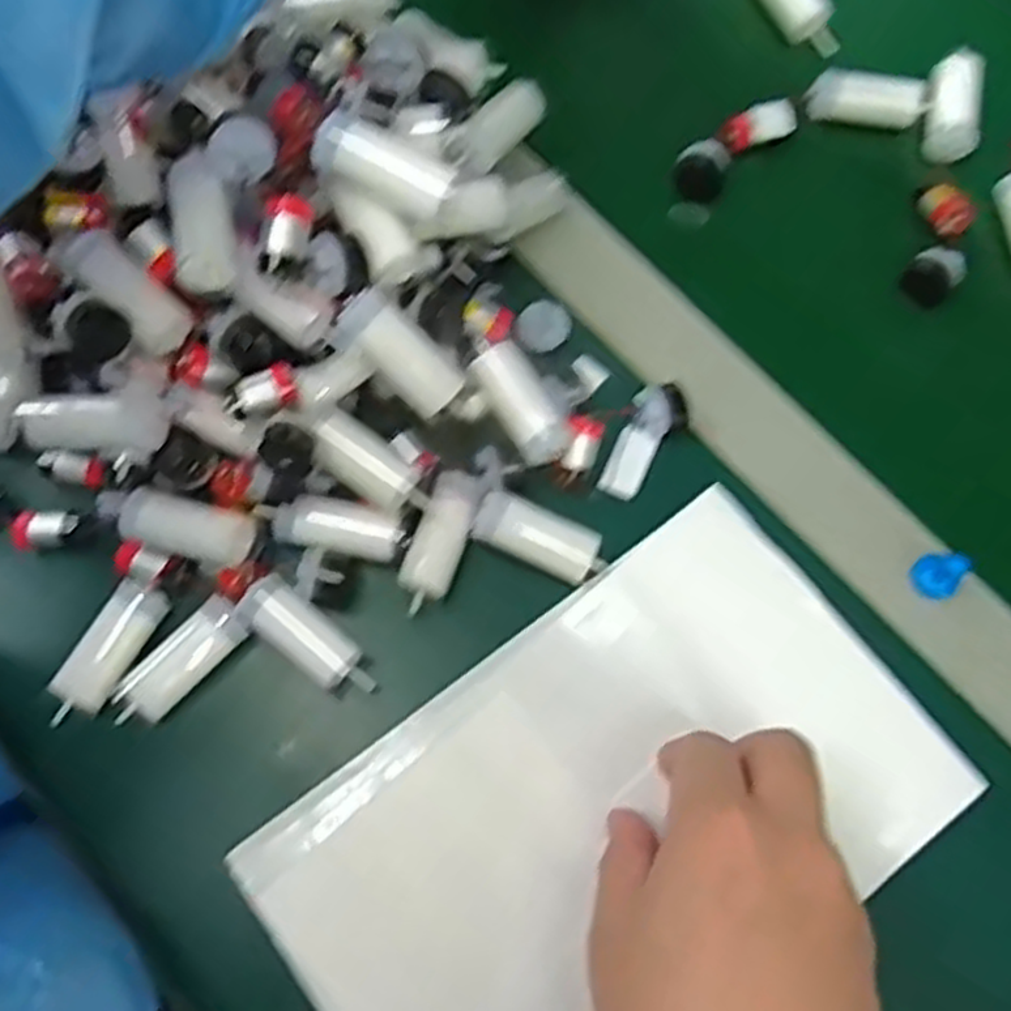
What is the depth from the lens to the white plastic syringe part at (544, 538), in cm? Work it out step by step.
Opposite edges: (478, 508), (600, 565)
Real span across the view: about 5.3 cm
Span in the image = sqrt((600 - 478)^2 + (565 - 508)^2) = 135 px
Focal length: about 940 px
Depth = focal length * real span / span in the image = 940 * 5.3 / 135 = 36.9 cm
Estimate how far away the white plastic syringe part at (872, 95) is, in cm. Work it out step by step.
Opposite edges: (804, 93), (924, 108)
Real span across the view: about 5.9 cm
Span in the image = sqrt((924 - 804)^2 + (108 - 93)^2) = 121 px
Depth = focal length * real span / span in the image = 940 * 5.9 / 121 = 45.8 cm
